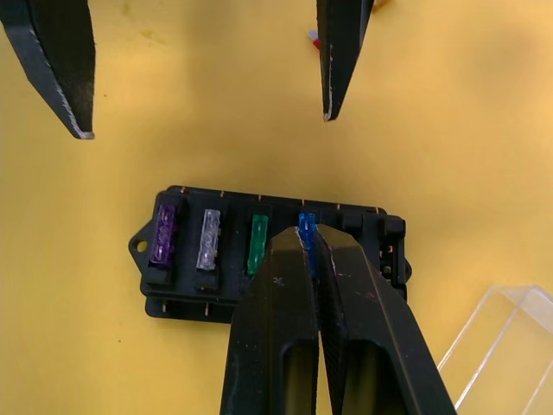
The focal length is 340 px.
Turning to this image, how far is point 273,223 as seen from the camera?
0.439ft

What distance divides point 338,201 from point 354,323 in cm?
9.6

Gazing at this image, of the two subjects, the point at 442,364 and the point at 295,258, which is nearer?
the point at 295,258

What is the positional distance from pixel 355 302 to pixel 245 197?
0.271 ft

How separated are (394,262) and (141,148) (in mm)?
117

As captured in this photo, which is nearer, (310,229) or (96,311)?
(310,229)

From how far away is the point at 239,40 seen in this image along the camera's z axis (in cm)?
17.0

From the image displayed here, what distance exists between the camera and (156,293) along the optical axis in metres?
0.123

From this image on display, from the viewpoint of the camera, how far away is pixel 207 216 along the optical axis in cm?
12.8

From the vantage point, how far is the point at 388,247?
0.461ft

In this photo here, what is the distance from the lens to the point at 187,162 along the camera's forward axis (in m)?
0.148

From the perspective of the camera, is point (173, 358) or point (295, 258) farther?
point (173, 358)

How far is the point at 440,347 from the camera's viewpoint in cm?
14.0

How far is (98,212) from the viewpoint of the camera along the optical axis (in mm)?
136

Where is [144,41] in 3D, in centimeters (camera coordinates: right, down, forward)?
(-6.4, -7.9, 16.3)

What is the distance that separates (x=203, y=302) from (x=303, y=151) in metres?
0.079

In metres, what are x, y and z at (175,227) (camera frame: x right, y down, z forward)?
(-0.038, 0.008, 0.127)

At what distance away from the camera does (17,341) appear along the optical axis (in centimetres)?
12.2

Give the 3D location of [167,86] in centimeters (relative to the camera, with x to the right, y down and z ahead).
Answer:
(-5.1, -5.5, 15.8)

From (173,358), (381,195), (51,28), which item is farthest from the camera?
(381,195)

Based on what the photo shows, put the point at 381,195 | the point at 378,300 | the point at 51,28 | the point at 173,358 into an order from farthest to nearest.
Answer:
1. the point at 381,195
2. the point at 173,358
3. the point at 51,28
4. the point at 378,300

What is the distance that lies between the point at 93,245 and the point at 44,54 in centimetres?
7.2

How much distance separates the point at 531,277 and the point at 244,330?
154 mm
